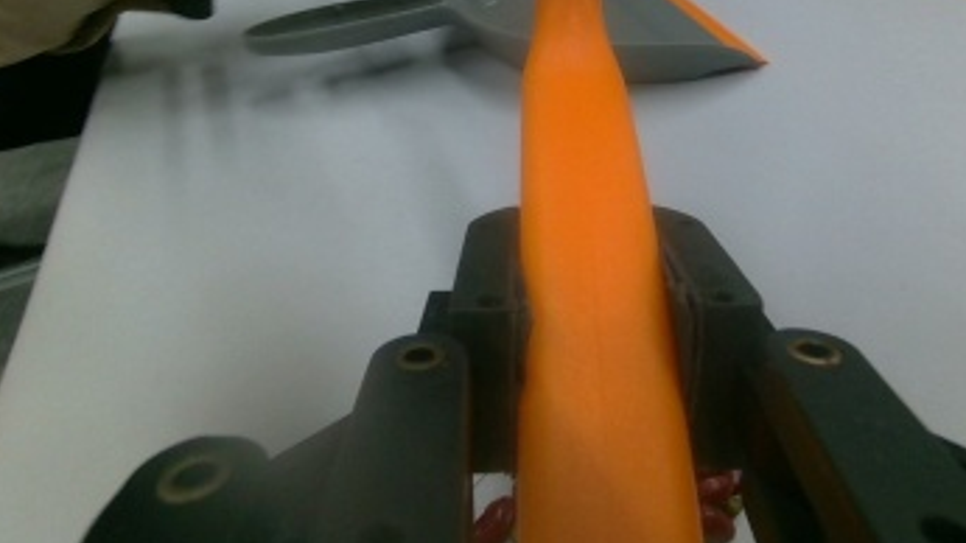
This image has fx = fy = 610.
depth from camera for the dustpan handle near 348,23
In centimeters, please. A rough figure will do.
31 cm
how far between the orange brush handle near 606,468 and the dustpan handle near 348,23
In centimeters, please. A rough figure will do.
29 cm
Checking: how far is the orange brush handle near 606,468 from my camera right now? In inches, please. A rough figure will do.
3 in
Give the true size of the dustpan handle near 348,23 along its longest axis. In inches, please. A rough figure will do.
4 in
